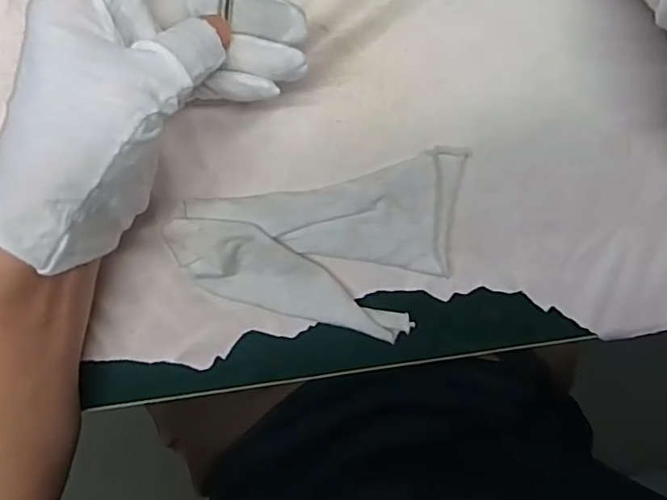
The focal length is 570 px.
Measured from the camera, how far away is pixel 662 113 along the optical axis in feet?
0.89

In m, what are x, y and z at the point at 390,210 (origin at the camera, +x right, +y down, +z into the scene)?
(0.027, -0.019, 0.276)

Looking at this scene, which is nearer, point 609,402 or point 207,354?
point 207,354

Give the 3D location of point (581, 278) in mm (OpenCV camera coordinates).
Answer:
(125, 14, 288)

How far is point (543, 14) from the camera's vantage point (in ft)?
0.86

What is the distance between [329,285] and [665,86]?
184mm

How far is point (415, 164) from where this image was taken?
273 mm

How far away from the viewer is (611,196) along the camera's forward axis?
0.28 meters

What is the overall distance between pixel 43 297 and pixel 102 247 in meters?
0.03

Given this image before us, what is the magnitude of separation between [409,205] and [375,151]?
3.1 cm

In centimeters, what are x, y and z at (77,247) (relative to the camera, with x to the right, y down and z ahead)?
(-9.4, -0.1, 20.9)

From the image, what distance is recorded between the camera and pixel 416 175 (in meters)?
0.27

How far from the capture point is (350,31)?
0.845 ft

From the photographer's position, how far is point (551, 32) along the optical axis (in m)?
0.26

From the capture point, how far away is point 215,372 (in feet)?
0.97

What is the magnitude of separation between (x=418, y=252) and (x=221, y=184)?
10.1cm

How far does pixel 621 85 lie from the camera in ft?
0.88

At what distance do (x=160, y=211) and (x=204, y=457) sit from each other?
1.027ft

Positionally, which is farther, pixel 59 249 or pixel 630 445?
pixel 630 445

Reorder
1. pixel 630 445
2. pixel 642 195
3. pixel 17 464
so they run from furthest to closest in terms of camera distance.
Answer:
pixel 630 445
pixel 642 195
pixel 17 464

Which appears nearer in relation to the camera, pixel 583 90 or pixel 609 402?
pixel 583 90

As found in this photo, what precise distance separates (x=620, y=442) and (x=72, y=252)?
21.48 inches

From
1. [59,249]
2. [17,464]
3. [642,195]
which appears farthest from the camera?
[642,195]
